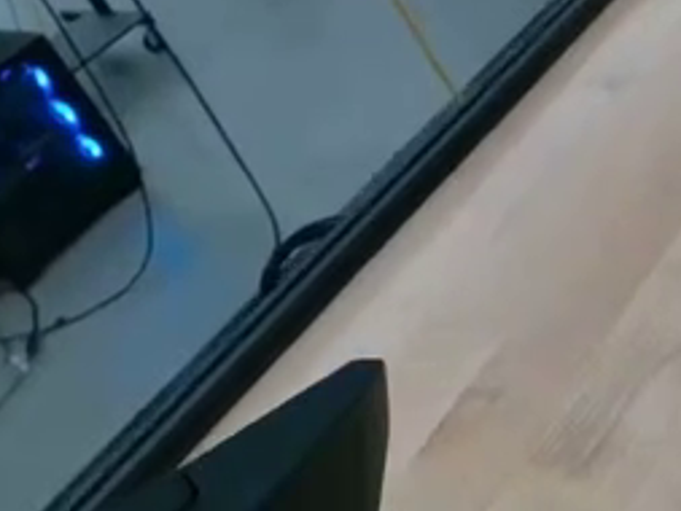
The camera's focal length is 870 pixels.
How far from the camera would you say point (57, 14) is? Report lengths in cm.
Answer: roughly 363 cm
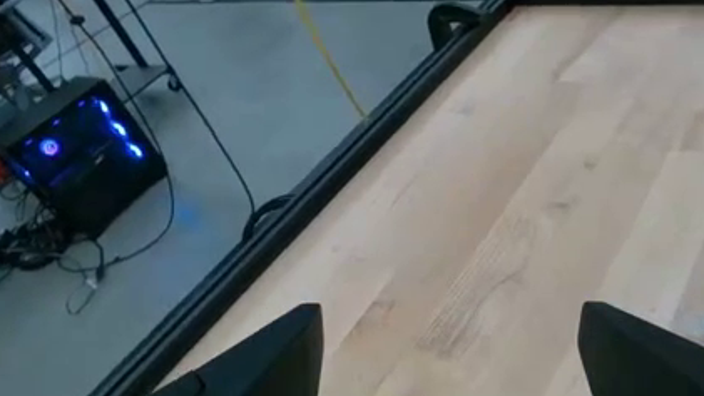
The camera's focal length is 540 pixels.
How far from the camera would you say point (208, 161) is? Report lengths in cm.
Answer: roughly 257 cm
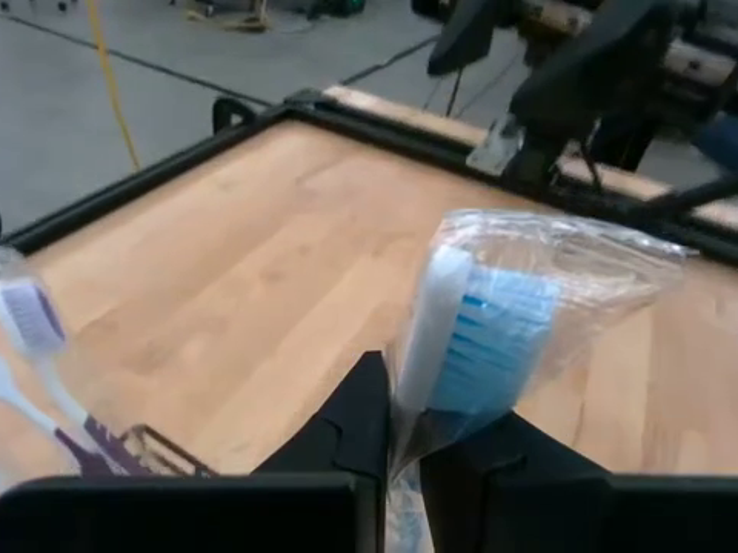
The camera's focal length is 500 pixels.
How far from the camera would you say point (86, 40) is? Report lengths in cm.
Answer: roughly 346 cm
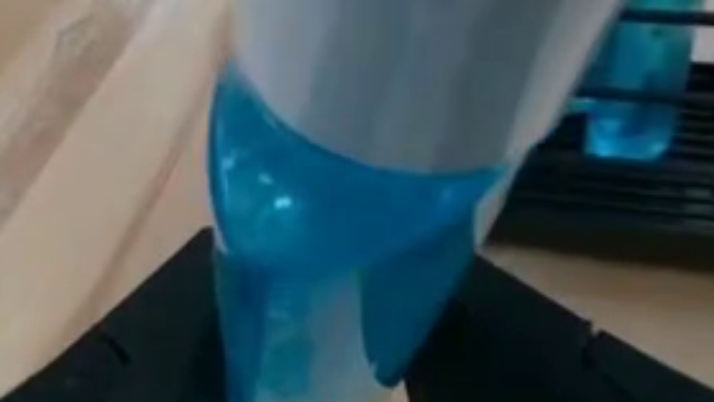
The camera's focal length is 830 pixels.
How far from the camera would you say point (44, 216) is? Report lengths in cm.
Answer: roughly 26 cm
